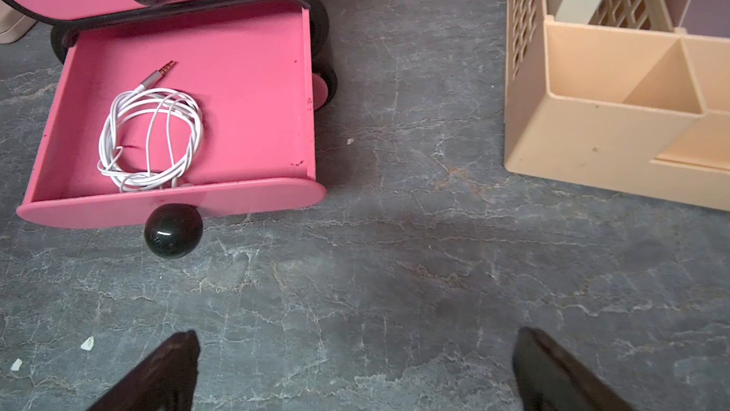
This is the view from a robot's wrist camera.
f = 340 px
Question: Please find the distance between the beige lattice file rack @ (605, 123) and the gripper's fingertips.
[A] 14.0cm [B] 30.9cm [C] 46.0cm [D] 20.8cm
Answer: D

